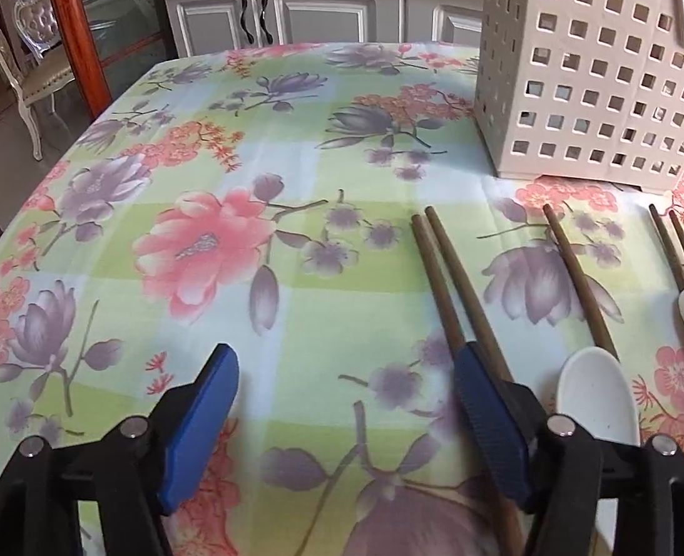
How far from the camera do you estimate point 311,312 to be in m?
0.158

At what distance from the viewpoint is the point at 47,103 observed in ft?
7.058

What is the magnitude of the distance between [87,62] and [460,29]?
1.039 meters

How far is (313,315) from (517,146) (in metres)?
0.140

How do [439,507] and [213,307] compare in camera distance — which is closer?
[439,507]

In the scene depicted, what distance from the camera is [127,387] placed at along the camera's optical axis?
0.138 meters

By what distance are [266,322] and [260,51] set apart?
0.348 metres

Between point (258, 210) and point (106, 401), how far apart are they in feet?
0.400

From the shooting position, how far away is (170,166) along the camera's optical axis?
0.233 meters

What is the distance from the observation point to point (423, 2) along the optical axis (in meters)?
0.572

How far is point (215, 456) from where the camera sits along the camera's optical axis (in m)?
0.122

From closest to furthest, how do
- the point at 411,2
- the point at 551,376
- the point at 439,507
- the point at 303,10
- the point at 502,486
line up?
the point at 502,486, the point at 439,507, the point at 551,376, the point at 411,2, the point at 303,10

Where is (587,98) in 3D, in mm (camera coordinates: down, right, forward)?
(-92, 129, 156)

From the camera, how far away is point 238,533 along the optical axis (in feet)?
0.343

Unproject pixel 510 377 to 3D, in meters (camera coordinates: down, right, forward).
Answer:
(0.037, 0.062, 0.130)

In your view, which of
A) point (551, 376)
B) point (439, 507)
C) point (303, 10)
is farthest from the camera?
point (303, 10)

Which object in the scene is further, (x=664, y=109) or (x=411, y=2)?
(x=411, y=2)

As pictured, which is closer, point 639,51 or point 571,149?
point 639,51

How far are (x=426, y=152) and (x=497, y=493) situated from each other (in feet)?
0.621

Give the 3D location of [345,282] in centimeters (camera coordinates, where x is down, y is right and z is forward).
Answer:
(0.2, 0.1, 16.6)

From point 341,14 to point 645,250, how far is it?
758 mm

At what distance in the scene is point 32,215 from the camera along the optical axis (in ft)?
0.715

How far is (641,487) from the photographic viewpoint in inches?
2.20
